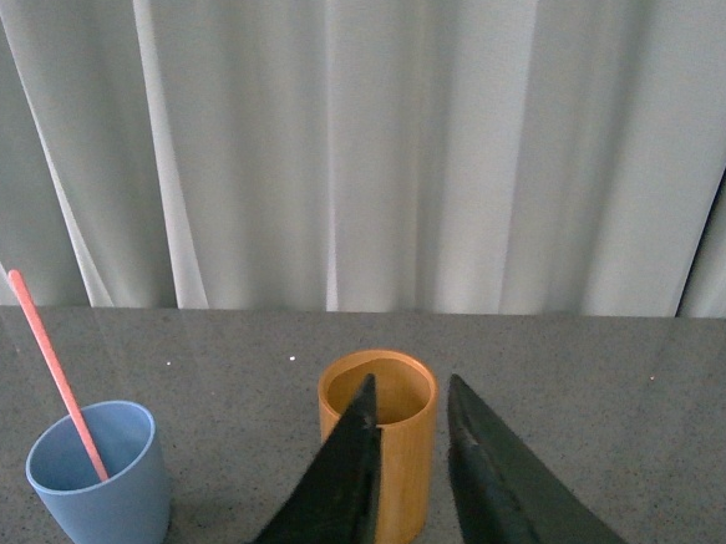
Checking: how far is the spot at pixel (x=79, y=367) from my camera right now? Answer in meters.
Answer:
It's about 0.562 m away.
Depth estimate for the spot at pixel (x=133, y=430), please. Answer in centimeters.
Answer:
Somewhere near 36.0 cm.
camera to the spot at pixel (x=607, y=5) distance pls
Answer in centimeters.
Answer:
Around 47.7 cm.
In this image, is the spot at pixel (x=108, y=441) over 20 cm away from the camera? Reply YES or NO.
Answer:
YES
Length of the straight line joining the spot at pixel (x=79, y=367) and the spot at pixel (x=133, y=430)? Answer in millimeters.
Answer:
Estimated: 256 mm.
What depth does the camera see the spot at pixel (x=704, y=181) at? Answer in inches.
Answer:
21.8 in, roughly.
